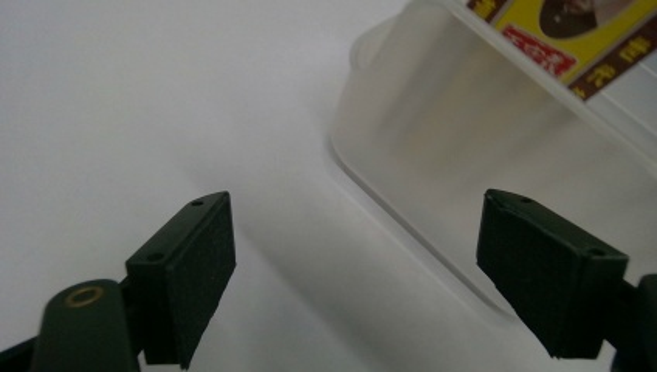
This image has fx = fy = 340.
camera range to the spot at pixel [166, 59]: 16 cm
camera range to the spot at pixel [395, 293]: 15 cm
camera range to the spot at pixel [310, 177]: 16 cm
